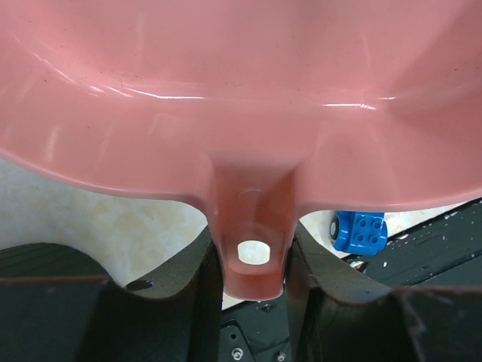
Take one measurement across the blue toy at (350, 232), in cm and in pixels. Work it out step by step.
Real size ≈ 6.2 cm
Opposite edges: (330, 232), (387, 234)
Apparent size = √((387 − 330)² + (234 − 232)²) = 57 px
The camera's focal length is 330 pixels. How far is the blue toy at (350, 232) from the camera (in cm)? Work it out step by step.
Distance = focal length × real size ÷ apparent size = 330 × 6.2 ÷ 57 = 35.9 cm
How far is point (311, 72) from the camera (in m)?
0.093
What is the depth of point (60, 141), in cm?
8.4
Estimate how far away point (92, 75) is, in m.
0.095
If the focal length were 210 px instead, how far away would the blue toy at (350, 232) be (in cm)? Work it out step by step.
Distance = focal length × real size ÷ apparent size = 210 × 6.2 ÷ 57 = 22.8 cm
